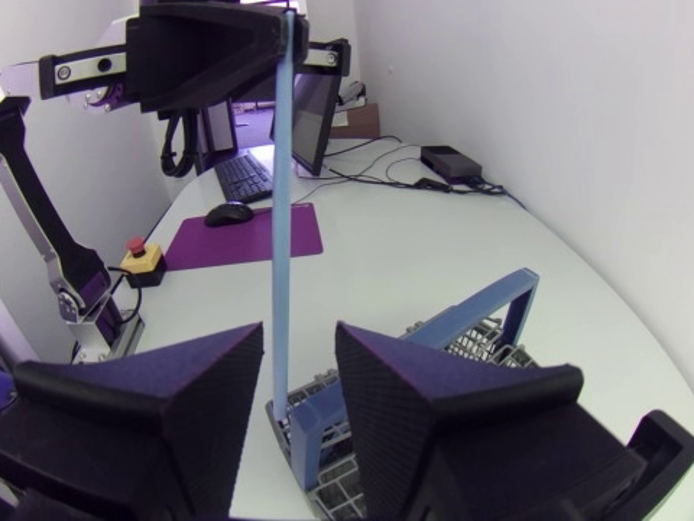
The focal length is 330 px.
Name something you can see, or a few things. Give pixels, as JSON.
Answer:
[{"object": "stick", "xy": [282, 188]}]

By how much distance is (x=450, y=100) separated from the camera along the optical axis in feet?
3.597

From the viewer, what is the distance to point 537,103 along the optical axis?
2.149 feet

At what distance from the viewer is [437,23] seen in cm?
100.0

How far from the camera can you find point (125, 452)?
0.032 m

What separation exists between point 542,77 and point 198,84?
2.705ft

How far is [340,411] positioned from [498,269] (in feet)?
1.729

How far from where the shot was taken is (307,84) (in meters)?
0.920

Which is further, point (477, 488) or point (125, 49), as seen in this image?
point (125, 49)

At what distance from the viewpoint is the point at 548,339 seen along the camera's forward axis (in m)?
0.428

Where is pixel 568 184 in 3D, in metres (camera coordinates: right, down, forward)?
(0.519, -0.163, 0.619)

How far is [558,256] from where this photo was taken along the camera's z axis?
0.607 metres

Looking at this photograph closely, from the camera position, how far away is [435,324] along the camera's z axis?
0.184 m

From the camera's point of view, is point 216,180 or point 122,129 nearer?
point 216,180

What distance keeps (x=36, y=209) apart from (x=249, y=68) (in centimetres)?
38.8

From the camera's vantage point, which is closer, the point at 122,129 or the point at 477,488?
the point at 477,488

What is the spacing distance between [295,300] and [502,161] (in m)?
0.740

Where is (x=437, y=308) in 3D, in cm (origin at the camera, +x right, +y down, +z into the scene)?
(14.4, 7.7, 50.6)
